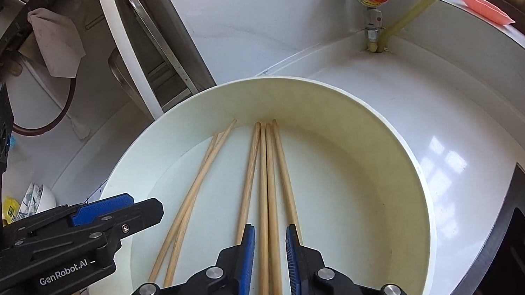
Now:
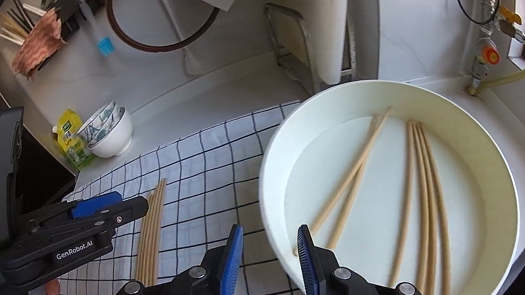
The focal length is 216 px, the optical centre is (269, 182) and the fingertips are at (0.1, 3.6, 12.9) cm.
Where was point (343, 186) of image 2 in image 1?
[169, 237]
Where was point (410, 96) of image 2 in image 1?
[246, 94]
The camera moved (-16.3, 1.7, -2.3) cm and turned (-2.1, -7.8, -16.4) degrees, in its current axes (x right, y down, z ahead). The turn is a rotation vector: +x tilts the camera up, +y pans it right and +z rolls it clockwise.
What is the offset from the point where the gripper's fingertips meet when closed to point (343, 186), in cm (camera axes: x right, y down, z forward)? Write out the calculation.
Same point in image 1: (169, 237)
Lens distortion: too large to triangulate
Depth by eye ~ 22.5 cm
Right of the camera ~ 8.0 cm
Down from the camera ~ 0.4 cm
From the fingertips = (right, down, depth) - fingertips = (8.0, 0.4, 22.5) - (0.1, 3.6, 12.9) = (7.9, -3.2, 9.6) cm
Between the fingers? no
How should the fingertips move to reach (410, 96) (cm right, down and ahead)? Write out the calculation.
Same point in image 1: (246, 94)
Lens distortion: too large to triangulate
Depth by eye ~ 23.2 cm
Right of the camera ~ 19.3 cm
Down from the camera ~ -11.8 cm
From the fingertips = (right, down, depth) - fingertips = (19.3, -11.8, 23.2) - (0.1, 3.6, 12.9) = (19.2, -15.4, 10.3) cm
Between the fingers? no
